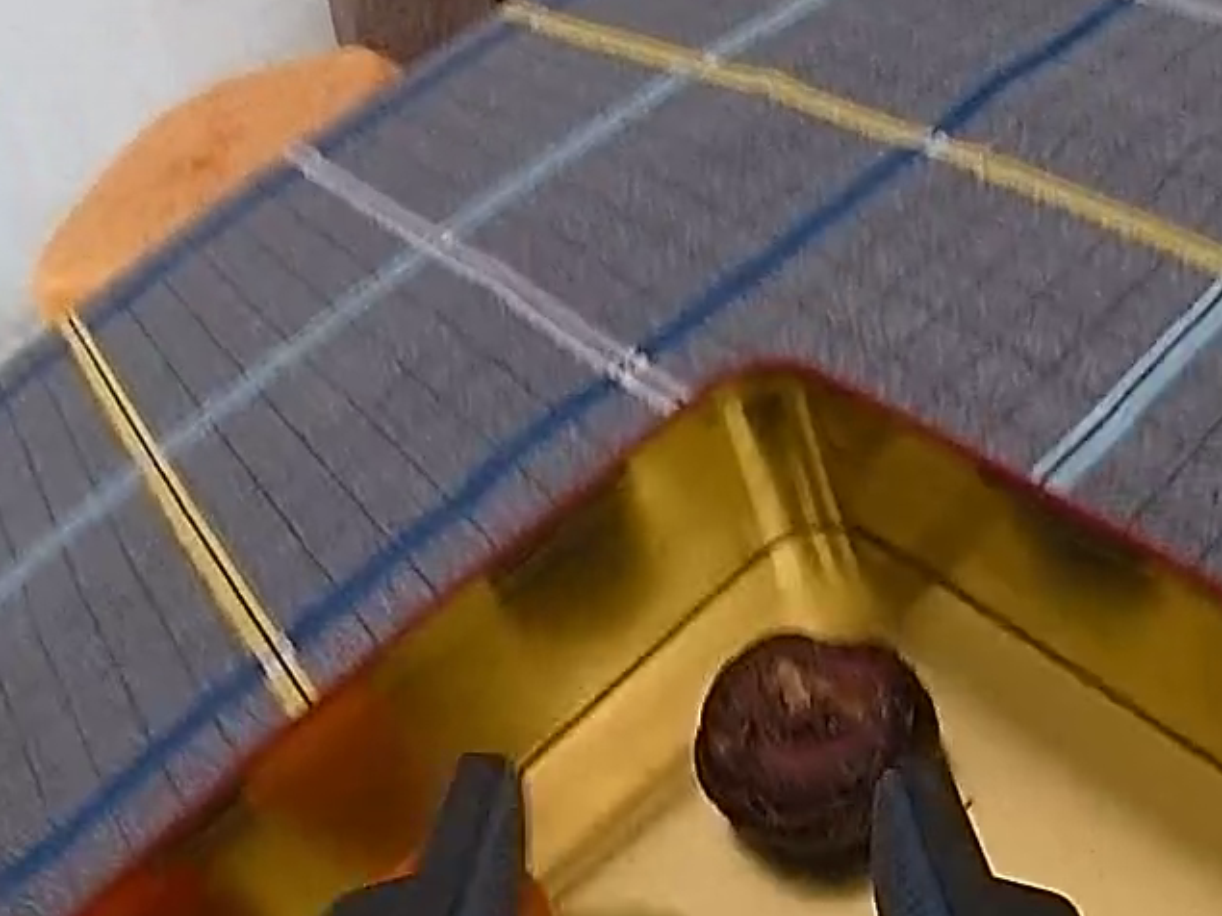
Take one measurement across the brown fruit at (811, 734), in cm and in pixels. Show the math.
True span ≈ 3.6 cm
Edges: (749, 842), (863, 644)
Span in the image = √((863 - 749)² + (842 - 644)²) = 228 px
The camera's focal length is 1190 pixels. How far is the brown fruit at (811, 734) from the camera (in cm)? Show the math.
Depth = focal length × true span / span in the image = 1190 × 3.6 / 228 = 18.8 cm
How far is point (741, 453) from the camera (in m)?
0.207
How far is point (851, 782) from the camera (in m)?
0.176
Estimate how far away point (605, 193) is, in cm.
34.4
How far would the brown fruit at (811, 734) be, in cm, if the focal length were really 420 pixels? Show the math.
Depth = focal length × true span / span in the image = 420 × 3.6 / 228 = 6.6 cm
